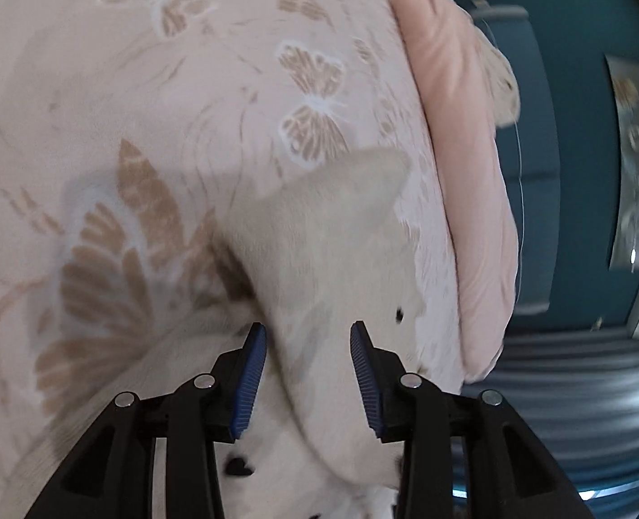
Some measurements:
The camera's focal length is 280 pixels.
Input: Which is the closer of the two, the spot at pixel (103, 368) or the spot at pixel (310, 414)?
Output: The spot at pixel (103, 368)
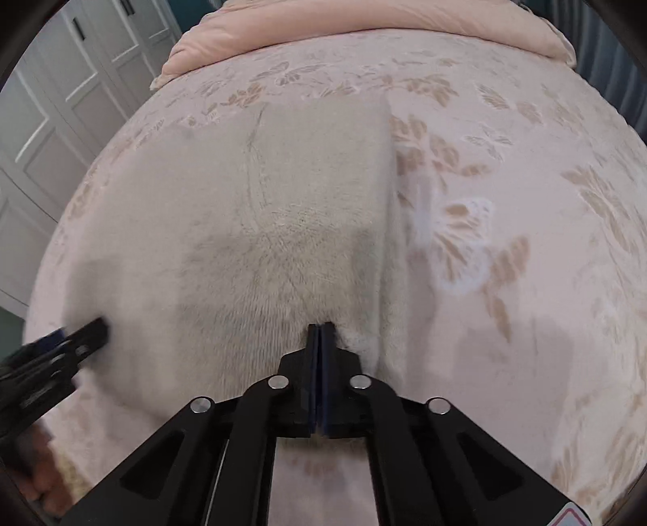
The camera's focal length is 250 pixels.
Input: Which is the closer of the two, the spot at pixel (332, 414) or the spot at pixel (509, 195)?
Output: The spot at pixel (332, 414)
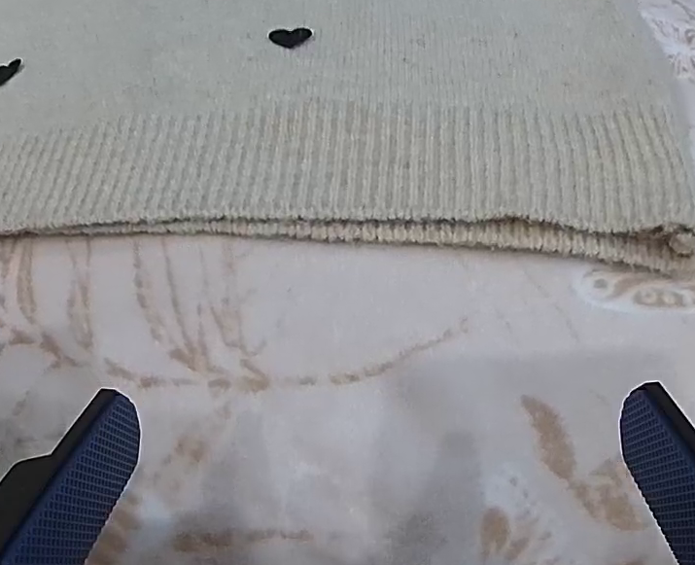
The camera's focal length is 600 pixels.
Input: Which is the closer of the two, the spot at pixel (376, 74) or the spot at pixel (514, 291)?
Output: The spot at pixel (514, 291)
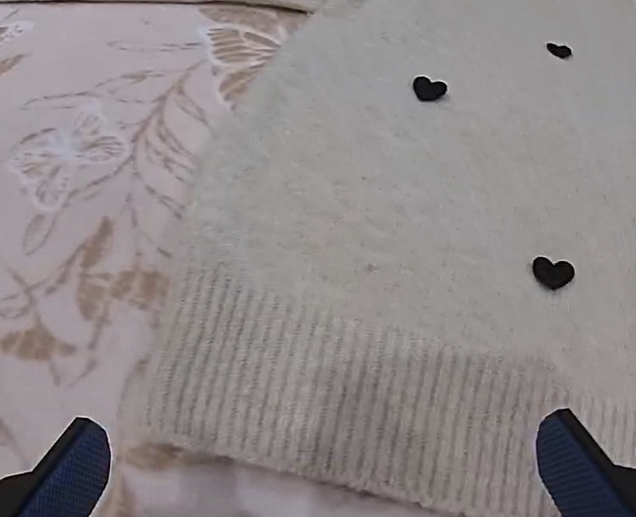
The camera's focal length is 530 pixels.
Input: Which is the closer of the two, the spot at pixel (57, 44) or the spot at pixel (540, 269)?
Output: The spot at pixel (540, 269)
